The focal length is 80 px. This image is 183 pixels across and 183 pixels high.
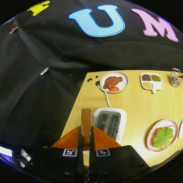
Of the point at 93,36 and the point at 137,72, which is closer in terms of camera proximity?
the point at 93,36

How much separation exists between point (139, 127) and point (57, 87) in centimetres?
80.1

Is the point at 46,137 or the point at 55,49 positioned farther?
the point at 46,137

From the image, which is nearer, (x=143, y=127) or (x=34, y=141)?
(x=143, y=127)

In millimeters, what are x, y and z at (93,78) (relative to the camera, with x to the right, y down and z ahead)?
(19, -127, 694)

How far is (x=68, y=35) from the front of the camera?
448 millimetres

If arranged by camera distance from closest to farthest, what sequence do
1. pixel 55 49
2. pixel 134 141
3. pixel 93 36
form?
pixel 134 141 < pixel 93 36 < pixel 55 49

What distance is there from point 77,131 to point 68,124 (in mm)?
424

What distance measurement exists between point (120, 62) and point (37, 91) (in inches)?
29.45

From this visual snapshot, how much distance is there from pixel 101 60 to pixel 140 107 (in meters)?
0.485

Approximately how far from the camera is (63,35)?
1.464 feet

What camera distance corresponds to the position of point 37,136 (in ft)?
1.848

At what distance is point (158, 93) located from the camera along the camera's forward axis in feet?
1.277

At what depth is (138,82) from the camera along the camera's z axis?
0.497m

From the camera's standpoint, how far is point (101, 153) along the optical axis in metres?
0.060

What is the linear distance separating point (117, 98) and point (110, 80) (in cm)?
15.6

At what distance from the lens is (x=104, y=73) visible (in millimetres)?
683

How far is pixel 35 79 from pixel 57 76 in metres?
0.246

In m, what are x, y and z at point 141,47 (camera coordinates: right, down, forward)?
(0.341, -0.346, 0.411)

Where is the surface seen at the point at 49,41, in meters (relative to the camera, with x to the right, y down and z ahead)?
(-0.330, -0.475, 0.493)

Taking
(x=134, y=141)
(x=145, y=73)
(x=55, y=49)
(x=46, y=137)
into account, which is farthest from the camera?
(x=46, y=137)

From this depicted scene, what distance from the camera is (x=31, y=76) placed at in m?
0.571

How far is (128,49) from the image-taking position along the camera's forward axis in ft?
1.528
